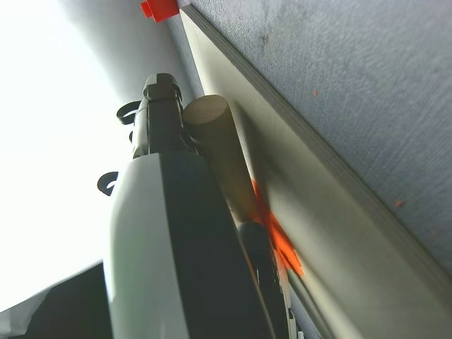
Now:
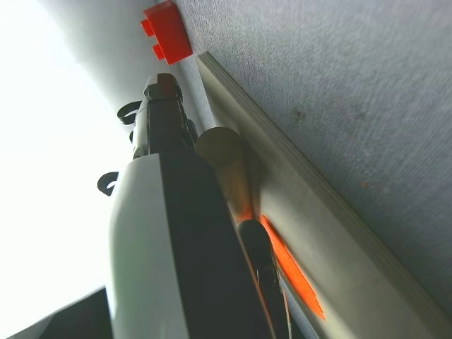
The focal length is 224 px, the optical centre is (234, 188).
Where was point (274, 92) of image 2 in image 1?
[243, 23]
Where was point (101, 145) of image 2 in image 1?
[95, 113]
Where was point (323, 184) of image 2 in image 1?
[286, 108]
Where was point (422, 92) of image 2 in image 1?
out of view
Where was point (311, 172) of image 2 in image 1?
[276, 99]
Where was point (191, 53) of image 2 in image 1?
[178, 11]
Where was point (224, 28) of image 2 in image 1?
out of view
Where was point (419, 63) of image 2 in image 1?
out of view
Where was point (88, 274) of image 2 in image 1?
[85, 247]
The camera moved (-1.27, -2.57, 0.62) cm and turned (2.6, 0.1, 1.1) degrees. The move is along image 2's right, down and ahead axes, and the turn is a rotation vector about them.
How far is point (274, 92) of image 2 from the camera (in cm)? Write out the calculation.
Same point in image 1: (243, 23)
Lens distortion: too large to triangulate
Estimated depth ≈ 8.3 cm
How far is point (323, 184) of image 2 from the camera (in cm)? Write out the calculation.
Same point in image 1: (286, 108)
Lens distortion: small
Corrected for the turn = (286, 108) rotated by (-2.6, -0.1, -1.1) degrees = (283, 118)
Disparity in y = 118 - 184 = -66 px
Pixels from centre = 118 - 188 = -70 px
Depth = (focal length · move down - pixels from centre · move ahead) / disparity = (224 · (-2.57) - (-70) · 0.62) / (-66) = (-575.68 - (-43.4)) / (-66) = -532.28 / (-66) = 8.1 cm
